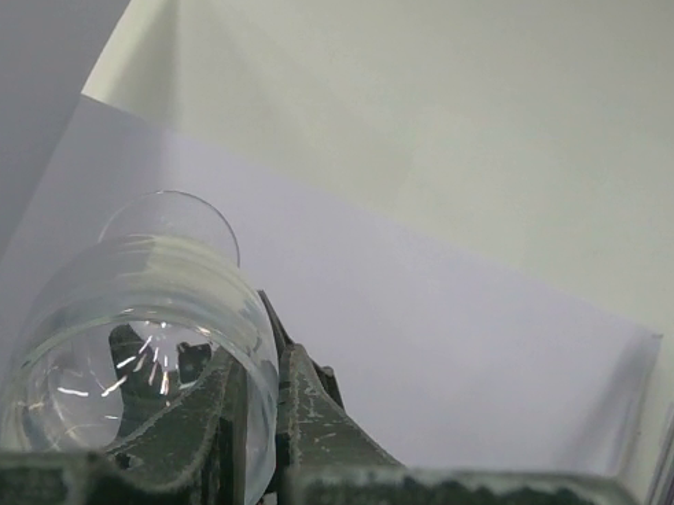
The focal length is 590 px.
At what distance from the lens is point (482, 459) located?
875 millimetres

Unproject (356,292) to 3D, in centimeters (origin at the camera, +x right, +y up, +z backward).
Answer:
(2.8, -6.4, -92.7)

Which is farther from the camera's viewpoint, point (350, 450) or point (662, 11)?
point (662, 11)

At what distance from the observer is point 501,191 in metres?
1.03

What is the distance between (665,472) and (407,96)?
0.69m

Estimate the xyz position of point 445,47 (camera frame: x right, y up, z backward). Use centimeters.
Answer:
(18.9, 36.2, -108.3)

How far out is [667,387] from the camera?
3.100ft

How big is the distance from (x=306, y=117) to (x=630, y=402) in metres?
0.69

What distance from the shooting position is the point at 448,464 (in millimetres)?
867

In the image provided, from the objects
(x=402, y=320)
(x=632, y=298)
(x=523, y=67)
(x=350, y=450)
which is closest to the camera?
(x=350, y=450)

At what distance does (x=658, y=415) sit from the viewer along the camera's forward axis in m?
0.93

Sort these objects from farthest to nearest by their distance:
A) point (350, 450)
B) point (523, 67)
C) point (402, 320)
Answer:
point (523, 67) → point (402, 320) → point (350, 450)

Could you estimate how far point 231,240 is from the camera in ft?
3.03

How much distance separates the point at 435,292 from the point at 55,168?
641 mm

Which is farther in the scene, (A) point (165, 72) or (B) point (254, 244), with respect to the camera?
(A) point (165, 72)

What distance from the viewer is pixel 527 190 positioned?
1033 millimetres

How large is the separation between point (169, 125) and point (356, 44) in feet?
1.17

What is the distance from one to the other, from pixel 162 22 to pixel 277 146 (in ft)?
0.99

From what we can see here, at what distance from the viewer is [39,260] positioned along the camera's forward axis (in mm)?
903

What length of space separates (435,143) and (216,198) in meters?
0.39

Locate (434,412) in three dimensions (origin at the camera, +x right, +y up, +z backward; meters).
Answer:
(0.144, -0.240, -0.887)

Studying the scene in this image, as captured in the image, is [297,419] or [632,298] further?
[632,298]

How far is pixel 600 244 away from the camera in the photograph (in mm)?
1020
